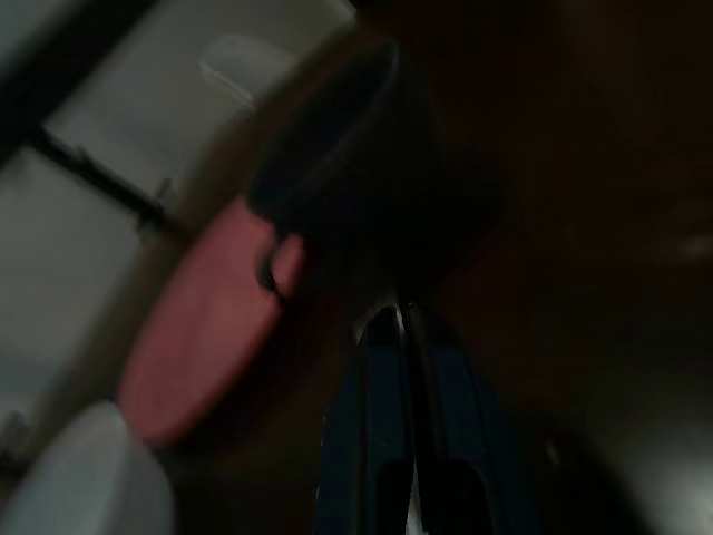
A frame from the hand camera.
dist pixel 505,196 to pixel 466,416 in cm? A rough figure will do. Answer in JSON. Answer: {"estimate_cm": 13}
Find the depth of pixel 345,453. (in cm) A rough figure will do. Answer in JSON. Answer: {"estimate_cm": 7}
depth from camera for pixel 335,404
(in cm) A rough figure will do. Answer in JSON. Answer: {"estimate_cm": 8}
